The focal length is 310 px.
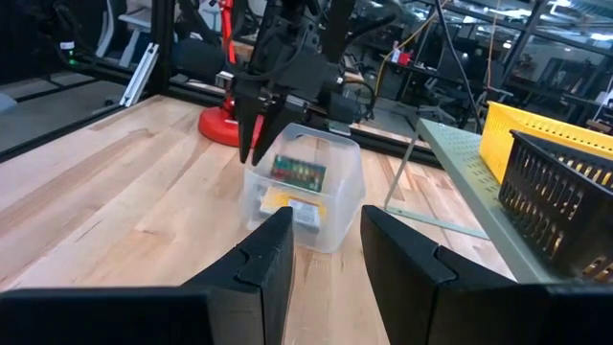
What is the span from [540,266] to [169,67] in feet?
2.388

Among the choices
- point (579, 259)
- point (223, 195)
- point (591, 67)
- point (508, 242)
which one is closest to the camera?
point (579, 259)

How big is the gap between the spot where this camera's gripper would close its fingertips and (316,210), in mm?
224

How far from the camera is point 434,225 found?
0.491m

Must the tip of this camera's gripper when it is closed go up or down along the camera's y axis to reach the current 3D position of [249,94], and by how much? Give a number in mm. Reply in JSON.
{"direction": "up", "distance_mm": 89}

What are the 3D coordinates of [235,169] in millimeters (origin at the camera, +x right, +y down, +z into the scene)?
(-110, -1, 491)

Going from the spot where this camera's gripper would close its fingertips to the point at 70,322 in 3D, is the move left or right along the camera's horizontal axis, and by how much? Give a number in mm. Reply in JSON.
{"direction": "left", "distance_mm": 36}

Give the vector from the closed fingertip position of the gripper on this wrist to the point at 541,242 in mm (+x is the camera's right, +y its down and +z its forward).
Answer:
(127, 24, 70)

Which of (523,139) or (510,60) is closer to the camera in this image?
(523,139)

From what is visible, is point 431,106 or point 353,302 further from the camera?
point 431,106

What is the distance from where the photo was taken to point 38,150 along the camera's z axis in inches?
15.92

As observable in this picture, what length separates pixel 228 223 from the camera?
375mm

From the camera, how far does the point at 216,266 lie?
6.5 centimetres

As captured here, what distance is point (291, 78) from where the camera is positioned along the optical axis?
0.287m

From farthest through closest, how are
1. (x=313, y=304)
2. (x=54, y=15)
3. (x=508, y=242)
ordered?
1. (x=54, y=15)
2. (x=313, y=304)
3. (x=508, y=242)

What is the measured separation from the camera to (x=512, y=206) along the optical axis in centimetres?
21.6

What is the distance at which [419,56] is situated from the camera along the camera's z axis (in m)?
3.641

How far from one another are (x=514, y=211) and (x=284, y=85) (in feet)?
0.692

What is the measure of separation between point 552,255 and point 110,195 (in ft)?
1.358

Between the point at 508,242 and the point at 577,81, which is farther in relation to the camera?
the point at 577,81

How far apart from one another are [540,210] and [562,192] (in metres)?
0.021

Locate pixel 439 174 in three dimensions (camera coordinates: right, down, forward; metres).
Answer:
(0.298, 0.012, 0.693)

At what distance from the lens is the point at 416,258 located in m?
0.069

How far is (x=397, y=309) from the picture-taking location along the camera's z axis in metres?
0.078

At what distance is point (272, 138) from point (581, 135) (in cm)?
33.1

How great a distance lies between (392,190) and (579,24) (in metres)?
4.746

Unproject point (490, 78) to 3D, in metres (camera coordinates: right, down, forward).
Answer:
(2.322, -1.145, 3.865)
